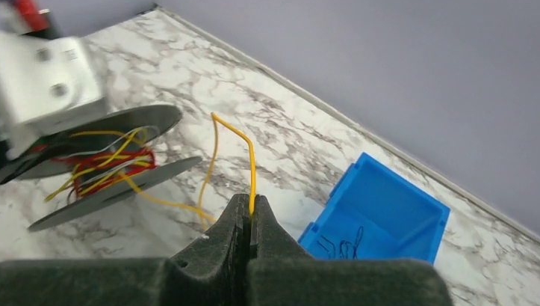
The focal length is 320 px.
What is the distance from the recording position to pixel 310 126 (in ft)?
2.25

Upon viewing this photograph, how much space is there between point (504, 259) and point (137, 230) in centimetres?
63.9

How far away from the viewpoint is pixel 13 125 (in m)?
0.16

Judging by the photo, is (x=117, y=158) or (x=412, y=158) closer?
(x=117, y=158)

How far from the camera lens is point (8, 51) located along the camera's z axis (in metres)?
0.15

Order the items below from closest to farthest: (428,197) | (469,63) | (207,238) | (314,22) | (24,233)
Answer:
(207,238), (24,233), (428,197), (469,63), (314,22)

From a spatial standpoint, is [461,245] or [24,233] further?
[461,245]

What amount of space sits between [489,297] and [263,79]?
1.952ft

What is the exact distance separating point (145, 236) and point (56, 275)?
455 millimetres

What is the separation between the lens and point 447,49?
1.853 ft

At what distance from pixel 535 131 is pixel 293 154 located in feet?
1.38

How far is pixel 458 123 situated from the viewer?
0.62m

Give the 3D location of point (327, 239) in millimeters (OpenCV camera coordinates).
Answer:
(91, 137, 515)

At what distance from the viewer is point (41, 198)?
0.44 metres

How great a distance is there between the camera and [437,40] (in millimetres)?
566

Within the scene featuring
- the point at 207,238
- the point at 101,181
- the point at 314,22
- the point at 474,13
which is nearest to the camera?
the point at 207,238

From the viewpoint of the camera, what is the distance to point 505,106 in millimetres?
566

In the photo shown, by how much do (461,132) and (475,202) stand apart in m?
0.16

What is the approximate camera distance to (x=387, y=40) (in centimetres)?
61.0

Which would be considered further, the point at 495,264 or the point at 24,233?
the point at 495,264

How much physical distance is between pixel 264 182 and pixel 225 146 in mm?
100

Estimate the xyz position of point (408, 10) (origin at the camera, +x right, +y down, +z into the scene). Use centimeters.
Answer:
(23.8, -24.3, 56.2)

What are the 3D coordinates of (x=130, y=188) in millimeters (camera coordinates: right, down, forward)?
(-153, 39, 349)
